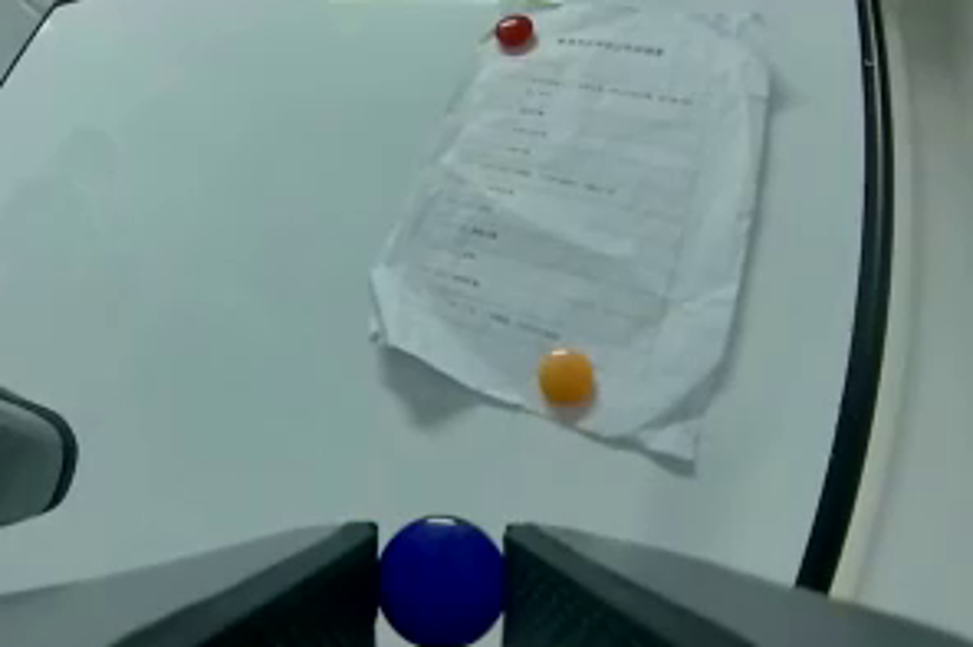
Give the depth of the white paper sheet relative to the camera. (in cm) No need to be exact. Around 30 centimetres
